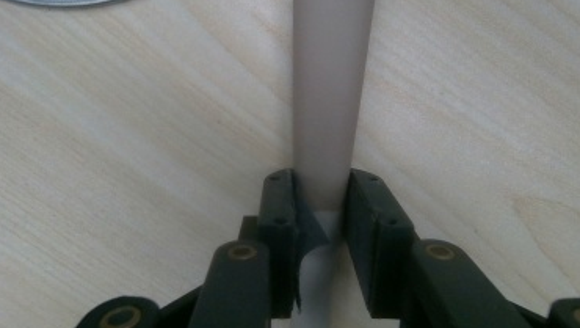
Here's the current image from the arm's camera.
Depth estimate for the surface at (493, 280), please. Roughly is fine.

about 12 centimetres

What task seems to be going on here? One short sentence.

The gripper seems to be grasping a long, pale greyish rod-like object.

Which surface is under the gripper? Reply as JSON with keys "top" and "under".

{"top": "gripper", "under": "pale wood-grain surface"}

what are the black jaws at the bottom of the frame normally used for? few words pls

Gripping and holding objects

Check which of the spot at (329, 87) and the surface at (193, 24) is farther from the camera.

the surface at (193, 24)

